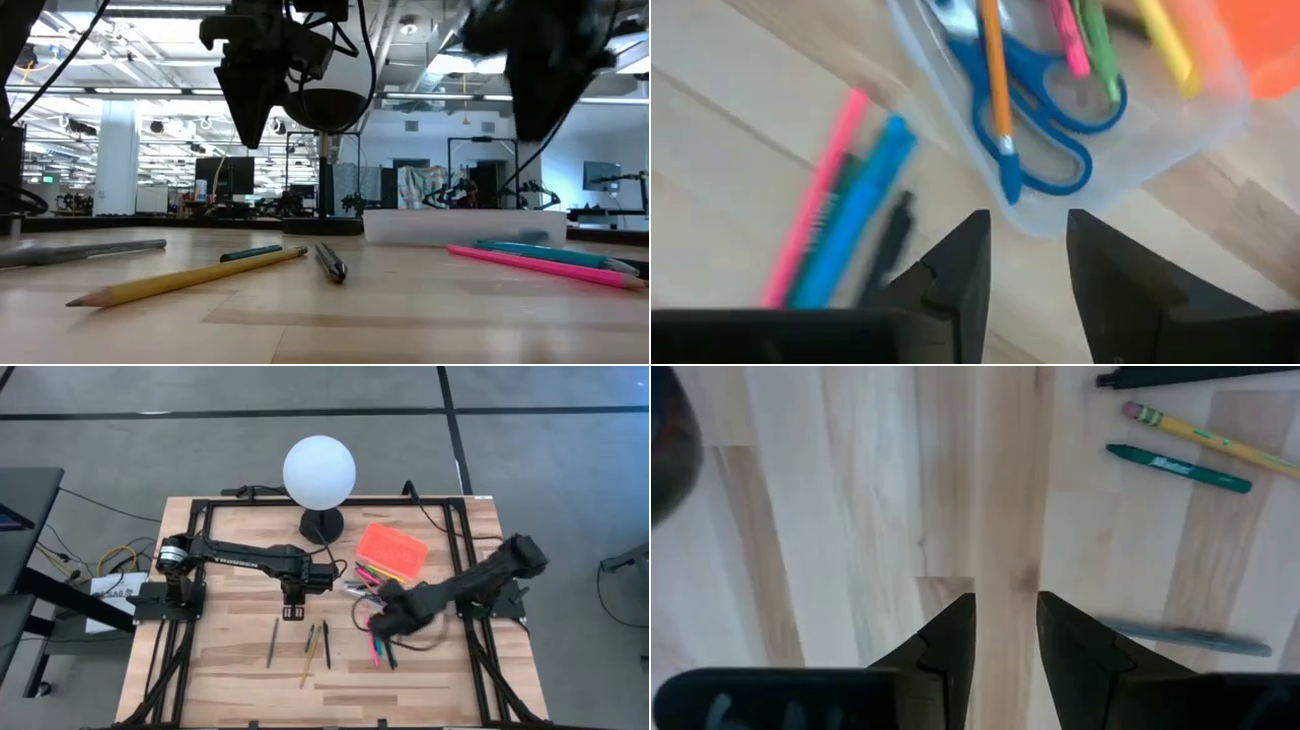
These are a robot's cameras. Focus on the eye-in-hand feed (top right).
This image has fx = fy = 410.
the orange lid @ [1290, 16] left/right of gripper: Right
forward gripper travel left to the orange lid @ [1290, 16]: 15.7 centimetres
